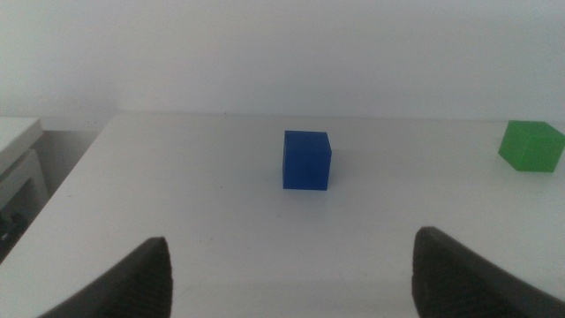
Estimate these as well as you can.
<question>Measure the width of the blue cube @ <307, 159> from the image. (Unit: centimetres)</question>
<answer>5.2 centimetres</answer>
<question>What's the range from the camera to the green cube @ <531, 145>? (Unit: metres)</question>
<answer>0.502 metres</answer>
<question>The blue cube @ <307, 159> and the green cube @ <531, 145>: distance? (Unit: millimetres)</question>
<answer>291 millimetres</answer>
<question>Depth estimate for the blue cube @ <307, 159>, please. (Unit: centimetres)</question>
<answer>43.9 centimetres</answer>
